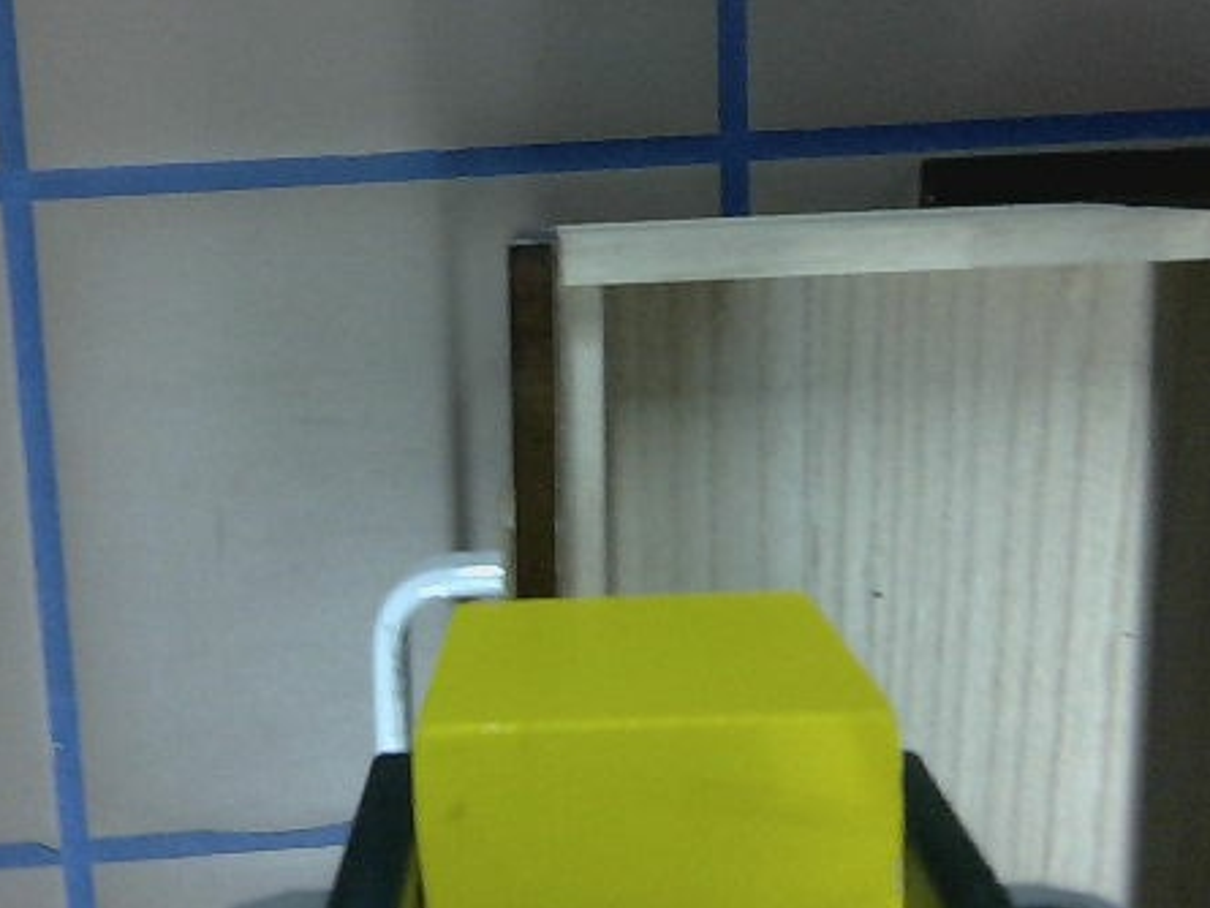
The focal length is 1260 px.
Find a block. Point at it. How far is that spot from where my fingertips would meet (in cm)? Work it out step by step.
Where the fingertips would meet: pixel (643, 821), depth ≈ 16.0 cm
Block: pixel (656, 778), depth ≈ 13.2 cm
Ahead = object depth - fingertip depth = 13.2 - 16.0 = -2.8 cm
Right of the fingertips ≈ -0.1 cm
Down from the fingertips ≈ -1.5 cm
Total distance = √(ahead² + right² + down²) = √((-2.8)² + (-0.1)² + (-1.5)²) = 3.2 cm
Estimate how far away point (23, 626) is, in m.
0.438
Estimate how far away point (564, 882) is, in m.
0.133
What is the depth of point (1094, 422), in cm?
31.9
